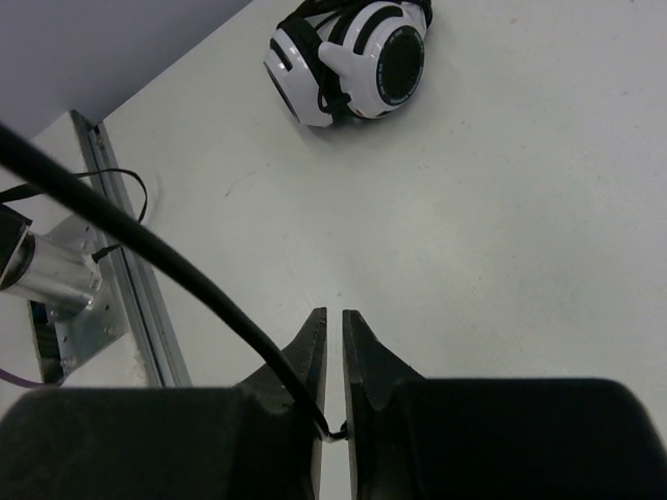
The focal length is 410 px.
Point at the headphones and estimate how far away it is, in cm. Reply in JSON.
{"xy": [360, 73], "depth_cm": 34.3}
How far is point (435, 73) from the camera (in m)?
0.411
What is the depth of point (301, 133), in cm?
44.3
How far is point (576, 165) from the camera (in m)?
0.330
